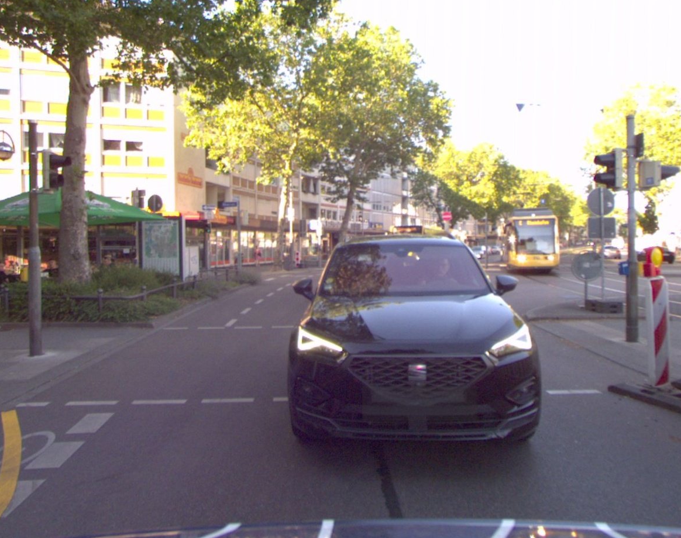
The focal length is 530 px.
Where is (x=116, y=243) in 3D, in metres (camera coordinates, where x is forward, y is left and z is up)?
(30.88, 13.21, 1.50)

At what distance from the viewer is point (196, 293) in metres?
15.0

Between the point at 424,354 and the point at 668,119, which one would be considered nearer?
the point at 424,354

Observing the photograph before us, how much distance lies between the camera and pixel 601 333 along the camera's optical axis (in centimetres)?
939

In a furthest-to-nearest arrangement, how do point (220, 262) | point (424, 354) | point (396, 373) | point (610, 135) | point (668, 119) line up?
point (610, 135)
point (668, 119)
point (220, 262)
point (424, 354)
point (396, 373)

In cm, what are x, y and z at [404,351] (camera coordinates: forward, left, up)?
(357, -42, -55)

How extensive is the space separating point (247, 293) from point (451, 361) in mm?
14777

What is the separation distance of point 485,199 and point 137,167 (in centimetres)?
5073

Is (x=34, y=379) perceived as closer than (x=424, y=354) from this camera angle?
No

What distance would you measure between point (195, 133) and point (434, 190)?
53.1m

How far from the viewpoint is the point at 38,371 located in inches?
286

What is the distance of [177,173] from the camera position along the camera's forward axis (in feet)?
106

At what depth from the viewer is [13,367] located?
7482 millimetres

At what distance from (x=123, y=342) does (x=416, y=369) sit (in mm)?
7302

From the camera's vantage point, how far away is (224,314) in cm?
1250

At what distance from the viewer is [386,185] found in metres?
75.0

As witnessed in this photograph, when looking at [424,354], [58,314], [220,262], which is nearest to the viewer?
[424,354]

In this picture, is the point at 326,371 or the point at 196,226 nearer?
the point at 326,371

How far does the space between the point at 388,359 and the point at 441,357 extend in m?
0.35

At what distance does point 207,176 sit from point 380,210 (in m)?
39.4

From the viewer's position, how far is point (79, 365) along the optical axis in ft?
24.9

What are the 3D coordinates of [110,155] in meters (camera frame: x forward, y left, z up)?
(30.64, 13.52, 6.61)

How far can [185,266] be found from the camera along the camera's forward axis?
16.4 meters
